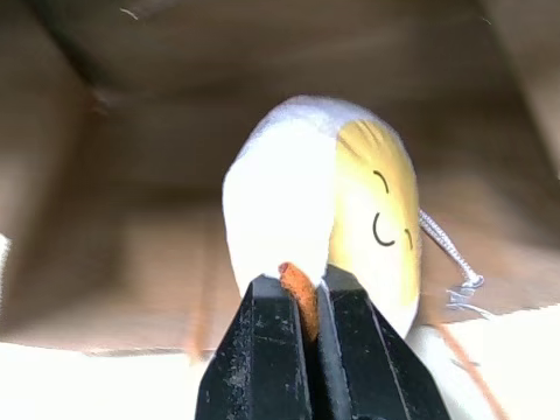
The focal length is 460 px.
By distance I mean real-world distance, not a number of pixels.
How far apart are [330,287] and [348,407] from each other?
0.024 m

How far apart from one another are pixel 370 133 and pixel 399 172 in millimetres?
14

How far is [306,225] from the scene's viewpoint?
0.308 ft

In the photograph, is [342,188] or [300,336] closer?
[300,336]

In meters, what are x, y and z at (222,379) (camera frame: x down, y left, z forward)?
(0.024, 0.008, 0.064)

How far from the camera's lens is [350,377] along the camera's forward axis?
0.063 metres

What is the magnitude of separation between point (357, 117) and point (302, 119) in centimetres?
1.5

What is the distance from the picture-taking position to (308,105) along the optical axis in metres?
0.128

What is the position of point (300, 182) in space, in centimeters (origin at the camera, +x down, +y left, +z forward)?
(-0.6, -0.4, 10.2)

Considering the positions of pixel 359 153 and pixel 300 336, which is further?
pixel 359 153

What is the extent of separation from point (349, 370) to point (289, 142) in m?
0.063

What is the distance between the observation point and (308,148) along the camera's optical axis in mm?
110

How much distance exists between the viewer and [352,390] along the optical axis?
0.062 metres

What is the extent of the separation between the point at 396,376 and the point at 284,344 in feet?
0.054

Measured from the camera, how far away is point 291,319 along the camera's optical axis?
2.90 inches

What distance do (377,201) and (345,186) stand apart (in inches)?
0.46

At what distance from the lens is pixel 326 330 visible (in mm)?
73

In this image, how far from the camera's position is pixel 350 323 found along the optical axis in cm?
7.2

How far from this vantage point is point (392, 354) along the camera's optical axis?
0.224 feet

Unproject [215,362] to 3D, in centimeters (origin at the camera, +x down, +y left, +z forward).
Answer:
(2.3, 1.0, 6.8)
